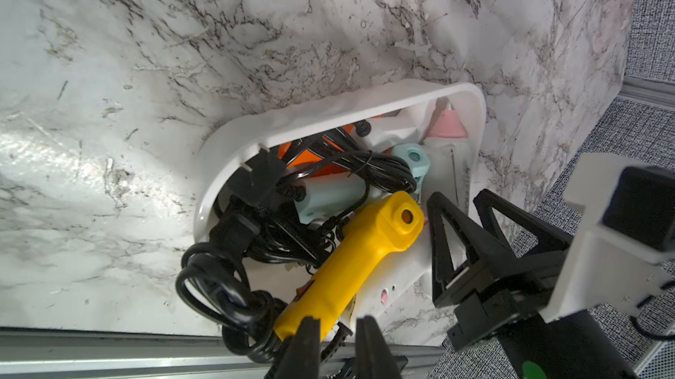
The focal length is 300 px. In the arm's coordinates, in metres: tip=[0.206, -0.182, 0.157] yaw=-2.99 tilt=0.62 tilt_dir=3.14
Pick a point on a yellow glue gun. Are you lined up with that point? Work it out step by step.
Yellow glue gun: pixel (384, 229)
Spot straight below the gripper: (209, 147)
Error right in the picture ~ 0.065 m
Error up in the picture ~ -0.028 m
Picture right, in the arm's axes = (cos(yaw), sin(yaw)) = (cos(-2.99), sin(-2.99)) = (-0.989, -0.151)
Picture up, in the arm's axes = (-sin(yaw), cos(yaw)) = (0.151, -0.989)
Move = error right * picture right + error up * picture up = 0.065 * (-0.989, -0.151) + (-0.028) * (0.151, -0.989) = (-0.069, 0.018) m
New position = tip + move = (0.206, -0.182) + (-0.069, 0.018) = (0.137, -0.164) m
Distance to move = sqrt((-0.069)**2 + 0.018**2) = 0.071 m
Lined up (within 0.02 m)? 0.071 >= 0.02, so no
